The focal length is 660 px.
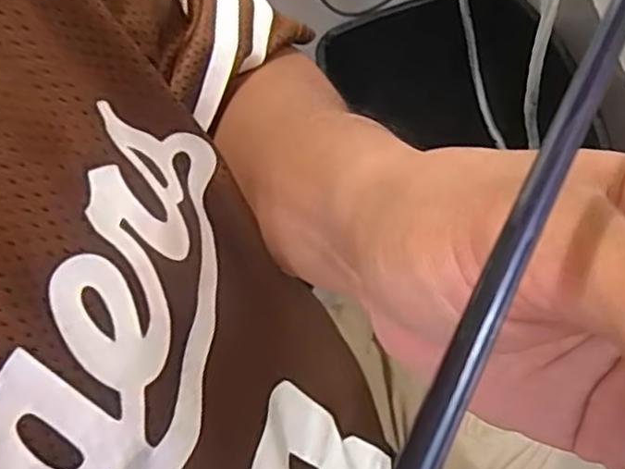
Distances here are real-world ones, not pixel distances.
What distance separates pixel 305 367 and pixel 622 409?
7.43 inches

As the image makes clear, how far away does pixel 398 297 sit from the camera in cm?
14.2

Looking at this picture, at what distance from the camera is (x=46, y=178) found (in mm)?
194

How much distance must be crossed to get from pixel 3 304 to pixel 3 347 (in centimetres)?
1.0

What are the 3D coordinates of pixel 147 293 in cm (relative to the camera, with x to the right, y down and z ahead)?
(-4.5, 1.7, 21.5)

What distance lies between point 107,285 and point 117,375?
0.082ft

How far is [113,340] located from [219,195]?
79mm

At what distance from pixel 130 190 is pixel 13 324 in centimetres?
5.1

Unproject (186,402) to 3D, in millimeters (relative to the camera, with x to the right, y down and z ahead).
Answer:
(-36, 52, 228)

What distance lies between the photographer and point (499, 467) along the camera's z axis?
0.47 meters

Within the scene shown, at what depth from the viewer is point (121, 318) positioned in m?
0.21

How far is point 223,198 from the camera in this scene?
0.27 m

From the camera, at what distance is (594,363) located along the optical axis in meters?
0.15

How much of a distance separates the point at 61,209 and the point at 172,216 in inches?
1.60

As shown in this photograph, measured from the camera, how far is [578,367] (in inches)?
5.99

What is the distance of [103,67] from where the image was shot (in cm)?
22.8

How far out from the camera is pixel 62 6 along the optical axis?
0.21 metres

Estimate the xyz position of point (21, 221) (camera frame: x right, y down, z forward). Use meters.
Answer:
(-0.069, -0.004, 0.189)
